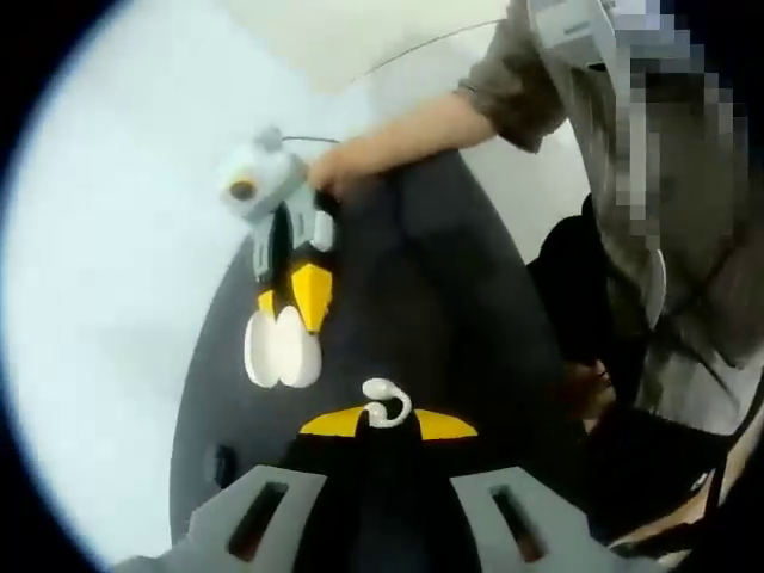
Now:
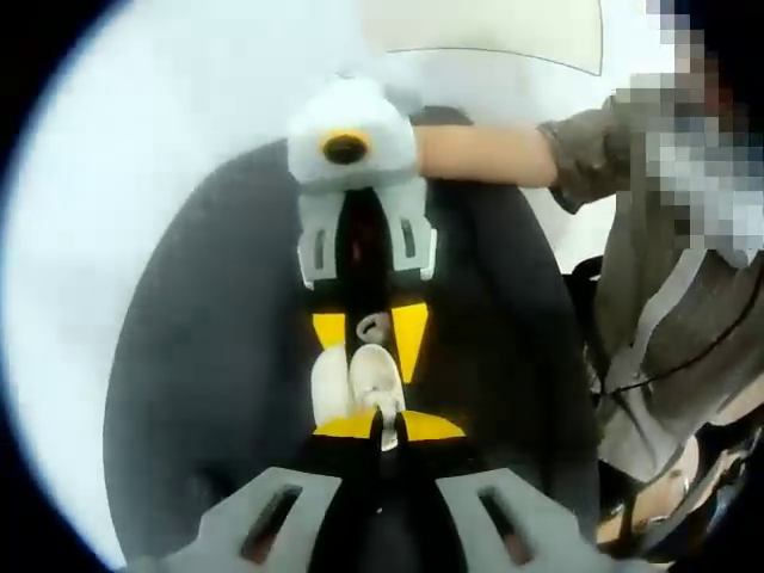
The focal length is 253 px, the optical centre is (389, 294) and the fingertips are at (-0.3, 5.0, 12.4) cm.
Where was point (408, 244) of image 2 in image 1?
[301, 228]
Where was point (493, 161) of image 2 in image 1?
[416, 140]
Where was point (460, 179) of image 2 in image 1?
[388, 168]
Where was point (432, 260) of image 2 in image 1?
[320, 233]
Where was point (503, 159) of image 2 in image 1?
[425, 134]
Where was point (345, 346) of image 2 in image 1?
[273, 311]
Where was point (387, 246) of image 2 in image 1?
[291, 235]
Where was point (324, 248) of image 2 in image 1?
[262, 253]
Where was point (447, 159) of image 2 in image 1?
[367, 157]
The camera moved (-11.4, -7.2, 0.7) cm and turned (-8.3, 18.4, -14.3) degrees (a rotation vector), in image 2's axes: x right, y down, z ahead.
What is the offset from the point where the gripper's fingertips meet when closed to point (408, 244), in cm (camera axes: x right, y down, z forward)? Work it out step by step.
Match in image 1: (301, 228)
Lens distortion: small
With the camera's turn undone = (301, 228) rotated by (8.3, -18.4, 14.3) degrees = (217, 134)
Disparity in x = 217 - 408 = -191 px
Pixels from centre = 217 - 389 = -172 px
Depth = (focal length × move right - pixels from centre × move ahead) / disparity = (253 × (-11.4) - (-172) × 0.7) / (-191) = (-2884.2 - (-120.4)) / (-191) = -2763.8 / (-191) = 14.5 cm
Right of the camera = (x - centre x) × depth / focal length = (408 - 389) × 14.5 / 253 = 1.1 cm
Down from the camera = (y - centre y) × depth / focal length = (244 - 294) × 14.5 / 253 = -2.9 cm
Offset = (right, down, depth) - fingertips = (1.1, -2.9, 14.5) - (-0.3, 5.0, 12.4) = (1.4, -7.9, 2.1) cm
Between the fingers? no
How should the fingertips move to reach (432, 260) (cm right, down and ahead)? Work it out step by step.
Match in image 1: (320, 233)
Lens distortion: small
With the camera's turn undone = (320, 233) rotated by (8.3, -18.4, 14.3) degrees = (242, 150)
Disparity in x = 242 - 432 = -190 px
Pixels from centre = 242 - 389 = -147 px
Depth = (focal length × move right - pixels from centre × move ahead) / disparity = (253 × (-11.4) - (-147) × 0.7) / (-190) = (-2884.2 - (-102.9)) / (-190) = -2781.3 / (-190) = 14.6 cm
Right of the camera = (x - centre x) × depth / focal length = (432 - 389) × 14.6 / 253 = 2.5 cm
Down from the camera = (y - centre y) × depth / focal length = (260 - 294) × 14.6 / 253 = -2.0 cm
Offset = (right, down, depth) - fingertips = (2.5, -2.0, 14.6) - (-0.3, 5.0, 12.4) = (2.8, -7.0, 2.2) cm
Between the fingers? no
